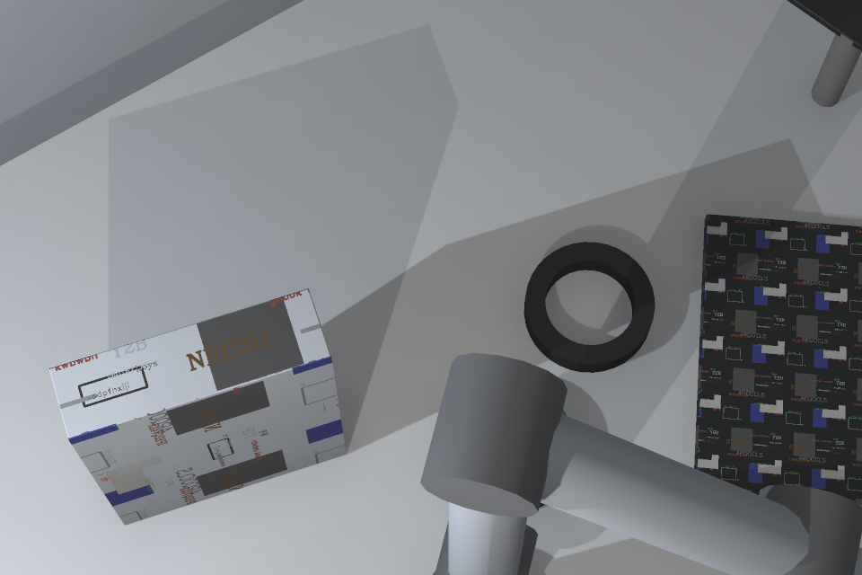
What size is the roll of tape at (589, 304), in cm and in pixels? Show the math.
Physical size ≈ 11.4 cm
Edge pixels: (589, 242), (589, 372)
Size in pixels = 372 − 242 = 130 px
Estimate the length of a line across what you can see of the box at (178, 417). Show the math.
Physical size ≈ 19.2 cm
Edge pixels: (75, 450), (333, 370)
Size in pixels = √((333 − 75)² + (450 − 370)²) = 270 px
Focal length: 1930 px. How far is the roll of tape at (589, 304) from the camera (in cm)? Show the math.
Depth = focal length × physical size / size in pixels = 1930 × 11.4 / 130 = 169.2 cm
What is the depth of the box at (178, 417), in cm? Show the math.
Depth = focal length × physical size / size in pixels = 1930 × 19.2 / 270 = 137.2 cm
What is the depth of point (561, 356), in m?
1.615
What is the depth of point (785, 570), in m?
1.159
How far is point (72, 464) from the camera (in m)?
1.607
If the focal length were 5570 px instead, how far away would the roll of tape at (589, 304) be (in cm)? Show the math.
Depth = focal length × physical size / size in pixels = 5570 × 11.4 / 130 = 488.4 cm
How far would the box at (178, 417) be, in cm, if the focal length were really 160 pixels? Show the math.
Depth = focal length × physical size / size in pixels = 160 × 19.2 / 270 = 11.4 cm
